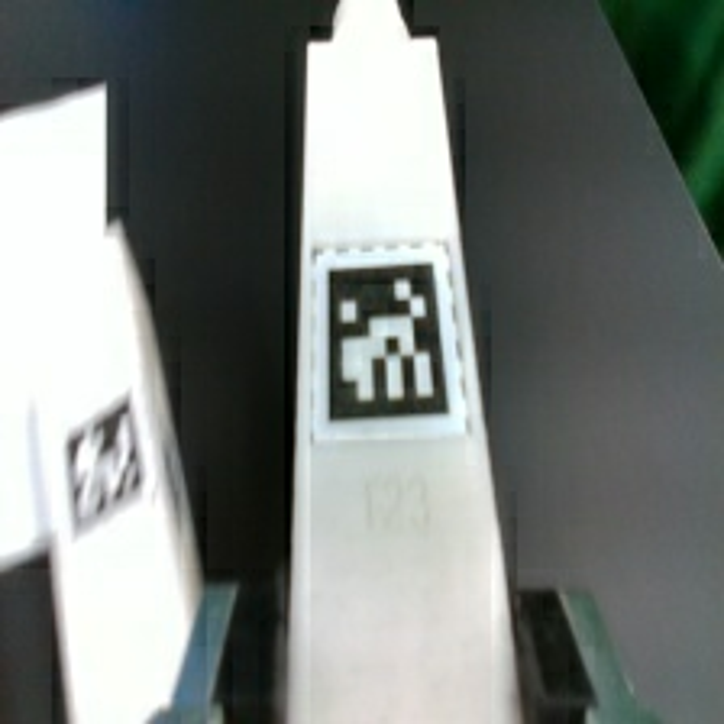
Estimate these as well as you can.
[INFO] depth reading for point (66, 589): 5 inches.
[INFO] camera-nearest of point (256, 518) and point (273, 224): Point (256, 518).
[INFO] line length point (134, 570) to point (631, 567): 6 inches.
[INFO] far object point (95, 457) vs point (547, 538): Point (547, 538).
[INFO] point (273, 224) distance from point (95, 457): 4 inches.
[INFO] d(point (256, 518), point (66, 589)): 2 inches.
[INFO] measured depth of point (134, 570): 5 inches.
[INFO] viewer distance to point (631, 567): 6 inches.
